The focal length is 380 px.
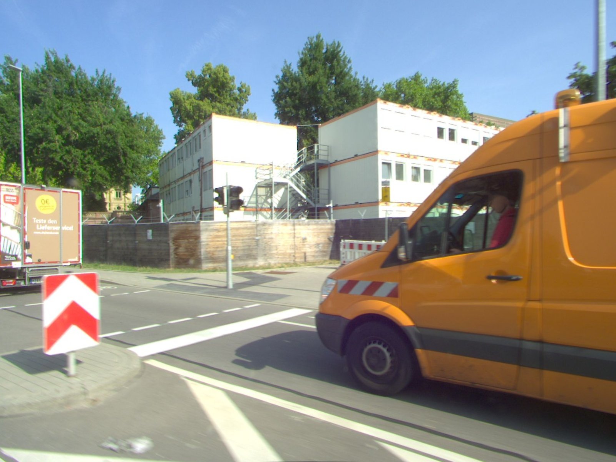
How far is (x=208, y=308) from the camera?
28.3ft

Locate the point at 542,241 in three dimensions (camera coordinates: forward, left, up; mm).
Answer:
(2944, -1827, -85)

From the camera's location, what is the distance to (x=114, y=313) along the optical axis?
25.8 feet

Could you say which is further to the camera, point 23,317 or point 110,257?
point 110,257

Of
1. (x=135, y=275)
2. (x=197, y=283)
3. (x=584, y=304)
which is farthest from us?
(x=135, y=275)

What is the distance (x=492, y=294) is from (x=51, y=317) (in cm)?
804

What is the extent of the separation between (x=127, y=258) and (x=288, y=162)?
12478mm

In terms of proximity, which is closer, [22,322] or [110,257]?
[22,322]

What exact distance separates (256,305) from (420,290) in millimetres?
6021

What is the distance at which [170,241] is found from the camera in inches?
658

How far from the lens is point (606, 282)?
107 inches

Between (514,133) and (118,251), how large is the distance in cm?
1950

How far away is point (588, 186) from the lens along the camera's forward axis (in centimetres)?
286

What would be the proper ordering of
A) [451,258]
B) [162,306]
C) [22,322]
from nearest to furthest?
[451,258]
[22,322]
[162,306]

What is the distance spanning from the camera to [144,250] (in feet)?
58.5

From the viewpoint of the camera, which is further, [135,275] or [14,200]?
[135,275]

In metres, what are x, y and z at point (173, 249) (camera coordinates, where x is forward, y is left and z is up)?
(16.77, 5.98, -0.78)

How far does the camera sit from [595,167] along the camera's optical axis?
2.85 metres

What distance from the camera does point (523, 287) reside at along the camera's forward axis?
119 inches

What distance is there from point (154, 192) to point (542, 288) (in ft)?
212

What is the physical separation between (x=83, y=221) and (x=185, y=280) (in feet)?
12.0

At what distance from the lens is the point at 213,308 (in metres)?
8.65

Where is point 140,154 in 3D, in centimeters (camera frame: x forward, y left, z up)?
(3661, 1621, 711)
